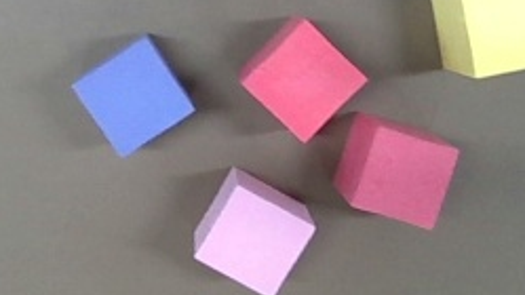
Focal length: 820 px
(1) If the pink block located at (254, 232) had been mistakenly moved to exactly where the light blue block located at (131, 95) is, which way would it need to go back in the image, left or right?
Solution: right
(2) Reading the image from its right edge, does the pink block located at (254, 232) come later than the light blue block located at (131, 95)?
Solution: no
